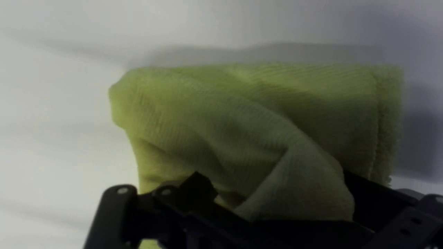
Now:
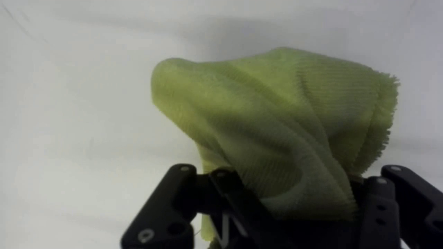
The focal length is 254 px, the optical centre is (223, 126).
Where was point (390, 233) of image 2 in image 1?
on the gripper
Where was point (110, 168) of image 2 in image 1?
out of view
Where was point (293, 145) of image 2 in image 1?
moved
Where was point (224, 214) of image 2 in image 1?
on the gripper
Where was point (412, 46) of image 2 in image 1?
[427, 10]
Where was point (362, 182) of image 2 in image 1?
on the gripper
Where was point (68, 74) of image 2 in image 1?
out of view
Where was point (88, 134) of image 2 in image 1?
out of view
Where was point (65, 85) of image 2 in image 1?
out of view
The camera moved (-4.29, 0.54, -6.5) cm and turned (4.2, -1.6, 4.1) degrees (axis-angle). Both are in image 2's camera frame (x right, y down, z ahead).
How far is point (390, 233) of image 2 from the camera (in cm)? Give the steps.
In image 1: it moves with the camera, so can't triangulate
Estimated depth ≈ 7.9 cm
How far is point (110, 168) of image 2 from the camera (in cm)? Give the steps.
In image 1: out of view, so can't triangulate
Estimated depth ≈ 22.8 cm
